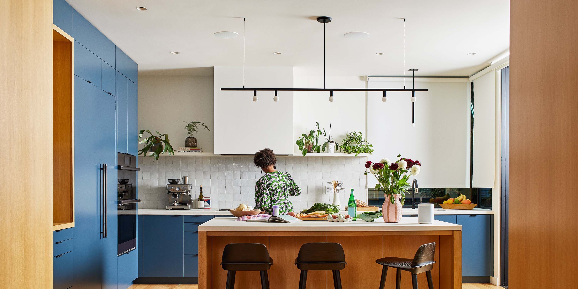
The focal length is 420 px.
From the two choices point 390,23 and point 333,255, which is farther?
point 390,23

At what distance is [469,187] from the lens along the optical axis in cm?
573

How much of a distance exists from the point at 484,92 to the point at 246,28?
10.8 ft

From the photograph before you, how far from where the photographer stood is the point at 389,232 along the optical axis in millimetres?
3254

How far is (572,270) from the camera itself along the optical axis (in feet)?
4.55

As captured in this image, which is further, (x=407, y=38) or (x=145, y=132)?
(x=145, y=132)

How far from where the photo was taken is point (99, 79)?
390 cm

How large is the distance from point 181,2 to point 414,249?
2.75 meters

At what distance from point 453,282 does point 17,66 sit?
317cm

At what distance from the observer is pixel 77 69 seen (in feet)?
11.2

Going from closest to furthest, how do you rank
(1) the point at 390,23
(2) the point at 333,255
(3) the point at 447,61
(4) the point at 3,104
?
(4) the point at 3,104, (2) the point at 333,255, (1) the point at 390,23, (3) the point at 447,61

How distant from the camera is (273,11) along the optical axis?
3.45 m

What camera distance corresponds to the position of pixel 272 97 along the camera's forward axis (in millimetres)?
5234

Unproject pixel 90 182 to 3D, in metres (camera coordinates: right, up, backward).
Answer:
(-1.72, -0.33, -3.64)

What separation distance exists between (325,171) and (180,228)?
204cm

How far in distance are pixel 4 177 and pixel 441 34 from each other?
3.69 meters

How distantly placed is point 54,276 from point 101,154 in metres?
1.21

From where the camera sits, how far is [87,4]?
3303mm

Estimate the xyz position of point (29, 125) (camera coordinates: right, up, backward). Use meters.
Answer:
(-1.00, 0.07, -1.62)

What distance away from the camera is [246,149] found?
17.1 ft

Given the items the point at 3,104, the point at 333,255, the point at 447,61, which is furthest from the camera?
the point at 447,61

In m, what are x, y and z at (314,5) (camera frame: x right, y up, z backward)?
(0.20, 1.10, -3.34)

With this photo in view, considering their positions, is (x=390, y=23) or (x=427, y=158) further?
(x=427, y=158)
